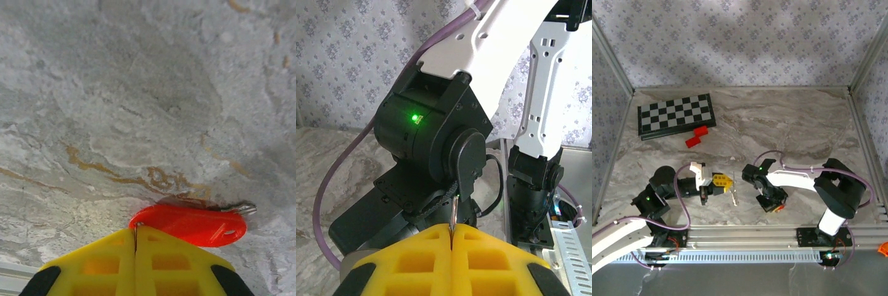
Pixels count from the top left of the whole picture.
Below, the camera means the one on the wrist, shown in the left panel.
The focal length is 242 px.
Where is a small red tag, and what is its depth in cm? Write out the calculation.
Position in the image: (190, 223)
Edges: (128, 225), (246, 227)
Span in pixels = √((246 - 128)² + (227 - 225)²) = 118 px
Actual span ≈ 4.9 cm
Depth = focal length · actual span / span in pixels = 242 · 4.9 / 118 = 10.0 cm
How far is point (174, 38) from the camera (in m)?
0.052
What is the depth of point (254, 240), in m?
0.112
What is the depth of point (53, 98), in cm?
6.0
